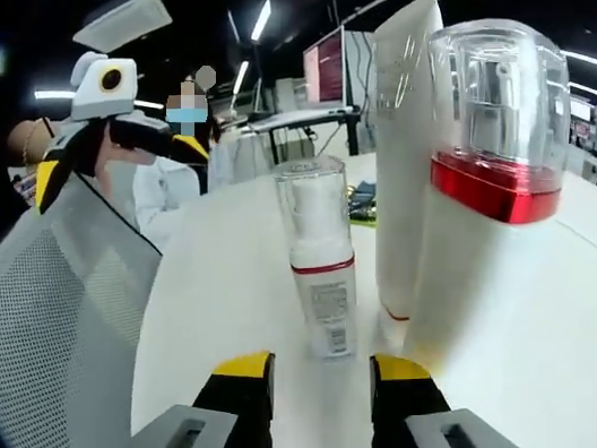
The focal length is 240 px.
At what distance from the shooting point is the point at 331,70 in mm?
581

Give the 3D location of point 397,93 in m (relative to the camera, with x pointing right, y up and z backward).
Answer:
(0.039, 0.054, -0.081)

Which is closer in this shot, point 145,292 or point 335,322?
point 335,322

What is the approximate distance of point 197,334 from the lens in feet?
0.57

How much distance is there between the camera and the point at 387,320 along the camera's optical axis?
134 mm

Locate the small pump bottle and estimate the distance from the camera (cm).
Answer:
(320, 258), 9.6 cm

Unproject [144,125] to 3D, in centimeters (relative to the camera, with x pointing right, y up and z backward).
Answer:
(-16.8, 11.0, -20.2)

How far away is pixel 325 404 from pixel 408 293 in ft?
0.27

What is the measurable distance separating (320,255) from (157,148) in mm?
220

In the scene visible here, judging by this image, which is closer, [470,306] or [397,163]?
[470,306]

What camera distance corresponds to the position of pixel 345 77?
527 millimetres

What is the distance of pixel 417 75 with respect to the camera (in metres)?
0.07

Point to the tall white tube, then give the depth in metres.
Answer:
[404,154], 0.086 metres

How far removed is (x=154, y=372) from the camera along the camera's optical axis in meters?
0.14

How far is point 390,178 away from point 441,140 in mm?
37

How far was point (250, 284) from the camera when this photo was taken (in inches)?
8.75

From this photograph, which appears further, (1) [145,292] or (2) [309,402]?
(1) [145,292]

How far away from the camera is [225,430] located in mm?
44

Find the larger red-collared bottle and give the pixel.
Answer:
(486, 206)

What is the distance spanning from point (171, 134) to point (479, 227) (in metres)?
0.26
